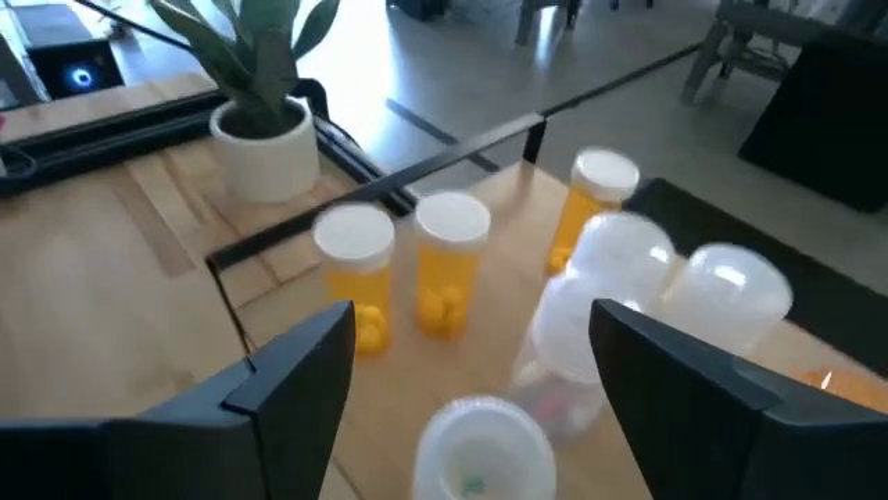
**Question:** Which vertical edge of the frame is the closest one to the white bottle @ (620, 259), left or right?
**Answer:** Right

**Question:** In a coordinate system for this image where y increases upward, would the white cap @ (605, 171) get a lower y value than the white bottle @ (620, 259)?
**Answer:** No

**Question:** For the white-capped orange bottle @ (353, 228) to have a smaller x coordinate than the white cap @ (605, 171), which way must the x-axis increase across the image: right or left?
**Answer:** Right

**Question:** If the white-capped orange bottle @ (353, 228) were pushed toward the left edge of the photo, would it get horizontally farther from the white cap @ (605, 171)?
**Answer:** Yes

